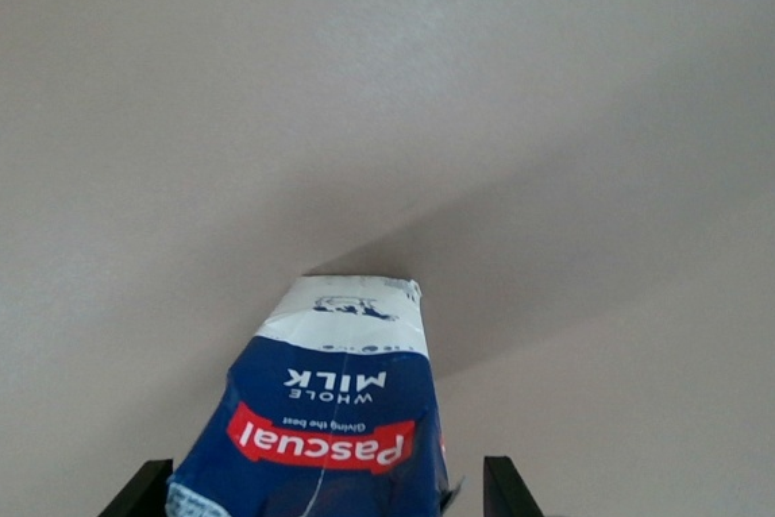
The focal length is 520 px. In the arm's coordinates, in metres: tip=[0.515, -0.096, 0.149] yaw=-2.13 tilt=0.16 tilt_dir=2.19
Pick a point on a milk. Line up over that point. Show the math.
Milk: at (327, 448)
Going straight down, the gripper lands at: (358, 307)
Error right in the picture: about 0.002 m
Error up in the picture: about 0.016 m, ignoring height (the point only appears below the landing spot because of the viewpoint)
Picture right, in the arm's axes = (cos(yaw), sin(yaw)) = (cos(-2.13), sin(-2.13)) = (-0.531, -0.848)
Picture up, in the arm's axes = (-sin(yaw), cos(yaw)) = (0.848, -0.531)
Move = error right * picture right + error up * picture up = 0.002 * (-0.531, -0.848) + 0.016 * (0.848, -0.531) = (0.013, -0.010) m
New position = tip + move = (0.515, -0.096) + (0.013, -0.010) = (0.528, -0.106) m
Distance to move = sqrt(0.013^2 + (-0.010)^2) = 0.016 m
Lined up to begin with (within 0.02 m)? 0.016 < 0.02, so yes
